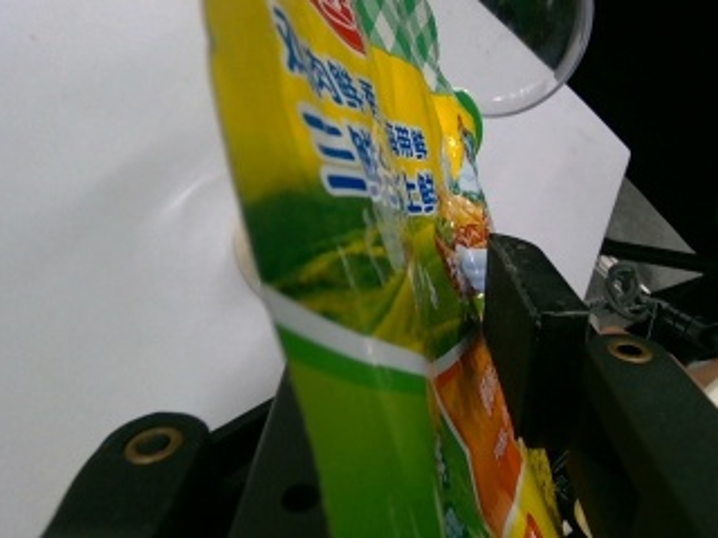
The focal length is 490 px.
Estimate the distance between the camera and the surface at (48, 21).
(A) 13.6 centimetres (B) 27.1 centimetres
B
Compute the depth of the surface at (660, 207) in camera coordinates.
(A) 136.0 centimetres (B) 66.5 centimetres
A
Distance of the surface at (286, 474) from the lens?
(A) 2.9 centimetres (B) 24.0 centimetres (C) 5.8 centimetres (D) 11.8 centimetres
C
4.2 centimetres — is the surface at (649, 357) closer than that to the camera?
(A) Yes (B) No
B
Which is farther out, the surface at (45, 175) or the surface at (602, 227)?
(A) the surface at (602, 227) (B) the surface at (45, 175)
A
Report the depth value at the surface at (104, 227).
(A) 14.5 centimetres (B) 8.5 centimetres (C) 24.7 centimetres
C
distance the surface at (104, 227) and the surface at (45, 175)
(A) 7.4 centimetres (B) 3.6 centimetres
B
